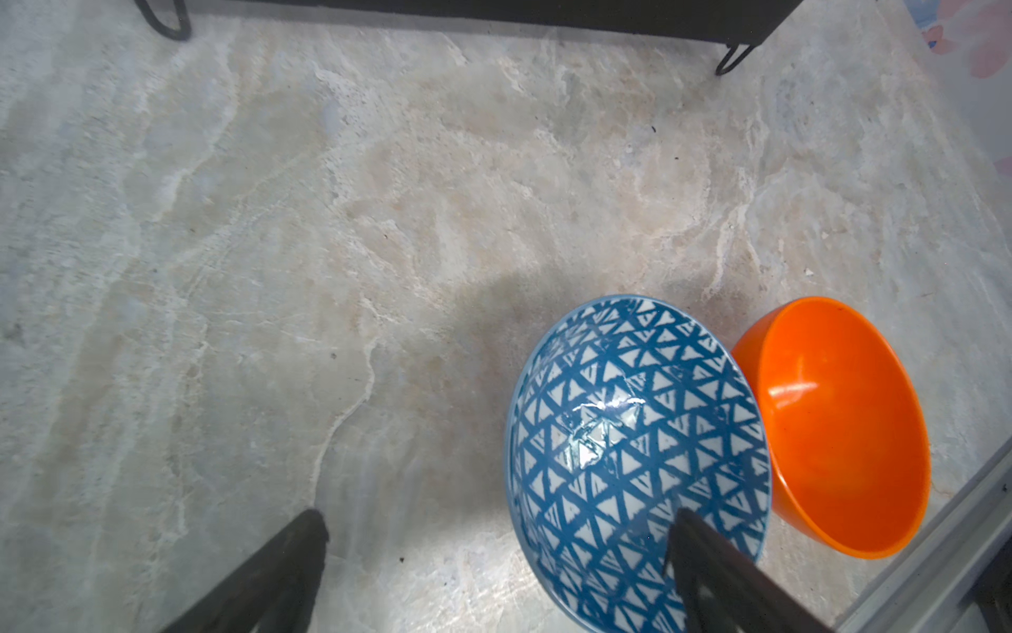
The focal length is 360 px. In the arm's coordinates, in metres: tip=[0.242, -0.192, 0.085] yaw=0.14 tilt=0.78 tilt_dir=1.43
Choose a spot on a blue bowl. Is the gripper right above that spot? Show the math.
Blue bowl: pixel (635, 460)
Spot straight below the gripper: (451, 487)
Error right in the picture ≈ 0.089 m
Error up in the picture ≈ 0.010 m
Picture right, in the arm's axes = (cos(yaw), sin(yaw)) = (cos(0.14), sin(0.14)) = (0.990, 0.140)
Picture up, in the arm's axes = (-sin(yaw), cos(yaw)) = (-0.140, 0.990)
Move = error right × picture right + error up × picture up = 0.089 × (0.990, 0.140) + 0.010 × (-0.140, 0.990) = (0.087, 0.022) m
Goal = tip + move = (0.242, -0.192) + (0.087, 0.022) = (0.329, -0.170) m
Distance to move = √(0.087² + 0.022²) = 0.090 m
Lined up (within 0.02 m)? 0.090 ≥ 0.02, so no
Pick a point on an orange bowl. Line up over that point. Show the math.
Orange bowl: pixel (844, 428)
Spot straight below the gripper: (451, 487)
Error right in the picture ≈ 0.220 m
Error up in the picture ≈ 0.023 m
Picture right, in the arm's axes = (cos(yaw), sin(yaw)) = (cos(0.14), sin(0.14)) = (0.990, 0.140)
Picture up, in the arm's axes = (-sin(yaw), cos(yaw)) = (-0.140, 0.990)
Move = error right × picture right + error up × picture up = 0.220 × (0.990, 0.140) + 0.023 × (-0.140, 0.990) = (0.215, 0.054) m
Goal = tip + move = (0.242, -0.192) + (0.215, 0.054) = (0.457, -0.138) m
Distance to move = √(0.215² + 0.054²) = 0.222 m
Already lined up (within 0.02 m)? 0.222 ≥ 0.02, so no
